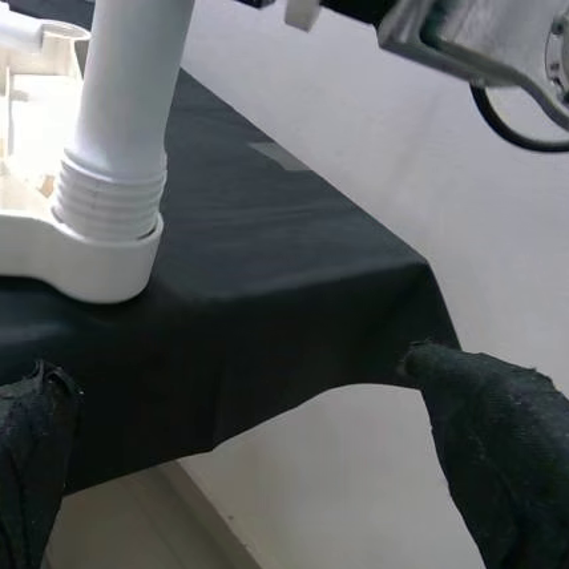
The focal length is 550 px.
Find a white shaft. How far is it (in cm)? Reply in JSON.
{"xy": [111, 180], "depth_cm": 23.6}
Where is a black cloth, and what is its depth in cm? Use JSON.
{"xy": [282, 298], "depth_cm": 34.4}
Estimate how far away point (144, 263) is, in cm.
27.3
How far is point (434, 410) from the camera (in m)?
0.096
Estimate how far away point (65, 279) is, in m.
0.265
